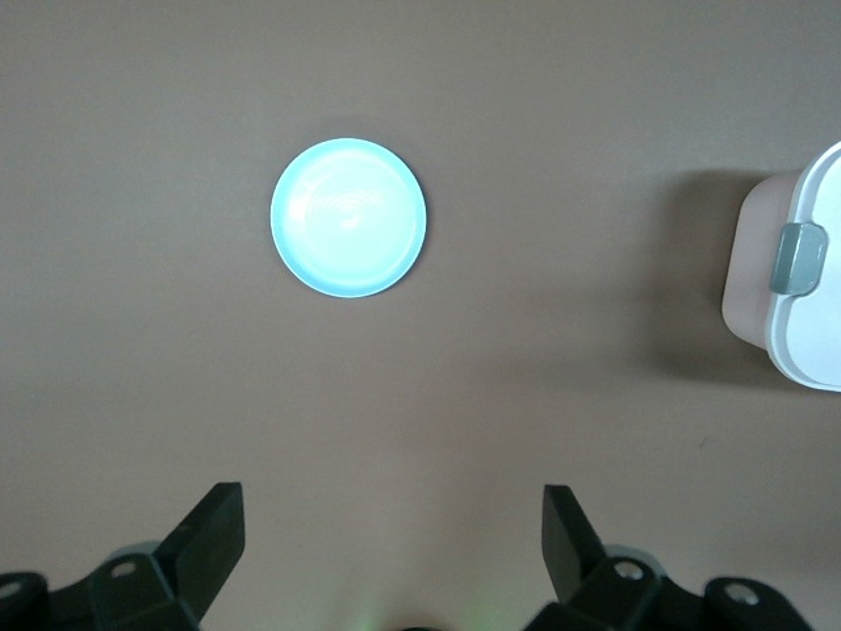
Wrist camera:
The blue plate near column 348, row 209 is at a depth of 61 centimetres.
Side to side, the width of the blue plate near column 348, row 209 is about 18 centimetres.
